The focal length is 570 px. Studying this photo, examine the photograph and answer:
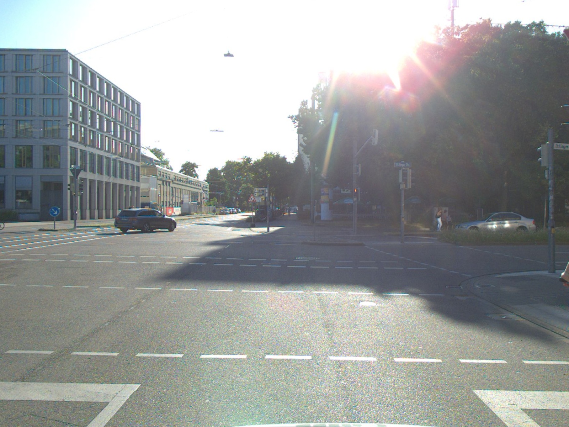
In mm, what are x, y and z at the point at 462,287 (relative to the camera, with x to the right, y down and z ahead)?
(3831, 1518, 12190)

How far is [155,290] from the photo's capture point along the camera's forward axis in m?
11.2

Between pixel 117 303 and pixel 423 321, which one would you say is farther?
pixel 117 303

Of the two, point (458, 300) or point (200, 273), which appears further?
point (200, 273)

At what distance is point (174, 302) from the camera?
978 cm

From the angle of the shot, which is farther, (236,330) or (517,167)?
(517,167)

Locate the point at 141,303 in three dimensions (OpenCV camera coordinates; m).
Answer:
(-2.38, 1.42, 9.65)

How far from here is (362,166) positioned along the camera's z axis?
44.3m

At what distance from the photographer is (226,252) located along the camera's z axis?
20168mm

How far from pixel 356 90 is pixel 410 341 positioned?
146 ft

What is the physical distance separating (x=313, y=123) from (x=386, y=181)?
7.85 metres

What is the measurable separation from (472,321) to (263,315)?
3120mm

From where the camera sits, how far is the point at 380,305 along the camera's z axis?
9848 mm

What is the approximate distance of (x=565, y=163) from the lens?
41581mm

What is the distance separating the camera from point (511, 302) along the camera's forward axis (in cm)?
1014

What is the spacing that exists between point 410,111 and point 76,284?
35.1 meters

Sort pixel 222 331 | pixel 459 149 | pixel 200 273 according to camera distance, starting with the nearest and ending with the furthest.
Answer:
1. pixel 222 331
2. pixel 200 273
3. pixel 459 149

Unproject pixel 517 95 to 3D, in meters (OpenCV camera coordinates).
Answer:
(17.57, -8.46, 42.48)

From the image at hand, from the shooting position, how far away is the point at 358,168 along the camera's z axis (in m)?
45.2

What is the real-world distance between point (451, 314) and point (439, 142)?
3404 centimetres

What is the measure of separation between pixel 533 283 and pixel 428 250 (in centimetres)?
978

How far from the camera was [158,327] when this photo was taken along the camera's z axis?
25.3ft

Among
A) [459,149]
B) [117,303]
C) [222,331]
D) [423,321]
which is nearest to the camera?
[222,331]
